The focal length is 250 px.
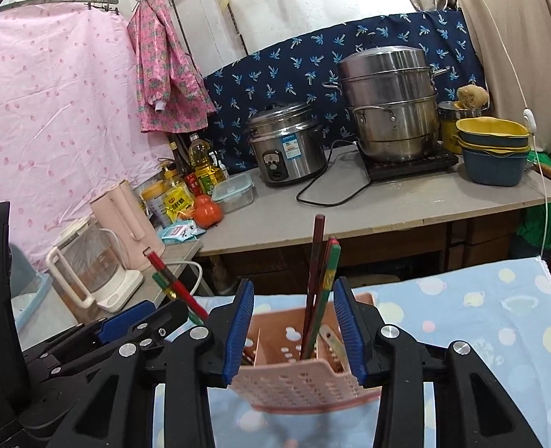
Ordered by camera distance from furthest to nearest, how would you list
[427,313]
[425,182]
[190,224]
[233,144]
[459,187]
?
[233,144] > [190,224] > [425,182] > [459,187] > [427,313]

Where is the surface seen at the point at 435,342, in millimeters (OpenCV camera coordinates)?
(214, 162, 256)

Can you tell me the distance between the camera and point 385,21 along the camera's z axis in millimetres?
640

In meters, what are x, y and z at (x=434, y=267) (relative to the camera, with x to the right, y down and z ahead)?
(0.538, 0.148, 0.703)

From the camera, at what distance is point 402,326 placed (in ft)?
0.99

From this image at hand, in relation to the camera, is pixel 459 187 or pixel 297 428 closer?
pixel 297 428

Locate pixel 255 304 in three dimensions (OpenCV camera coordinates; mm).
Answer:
(-40, 157, 466)

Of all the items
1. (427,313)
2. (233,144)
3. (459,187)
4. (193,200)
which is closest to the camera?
(427,313)

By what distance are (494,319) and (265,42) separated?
4.043 feet

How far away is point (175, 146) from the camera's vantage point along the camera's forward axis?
3.080ft

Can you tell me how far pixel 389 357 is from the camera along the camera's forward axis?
6.7 centimetres

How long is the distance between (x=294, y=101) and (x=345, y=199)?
21.50 inches

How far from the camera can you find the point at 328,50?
774mm

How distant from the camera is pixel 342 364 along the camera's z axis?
232 millimetres

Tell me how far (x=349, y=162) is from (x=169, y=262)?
2.295ft

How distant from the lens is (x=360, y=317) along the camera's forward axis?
86mm

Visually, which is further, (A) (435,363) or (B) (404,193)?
(B) (404,193)

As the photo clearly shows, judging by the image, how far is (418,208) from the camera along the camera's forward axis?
19.27 inches

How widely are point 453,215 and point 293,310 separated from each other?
1.382ft

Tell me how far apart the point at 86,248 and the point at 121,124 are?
63.8cm

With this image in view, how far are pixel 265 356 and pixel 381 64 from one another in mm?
650

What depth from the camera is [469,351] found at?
0.06m

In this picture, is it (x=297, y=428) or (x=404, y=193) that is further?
(x=404, y=193)
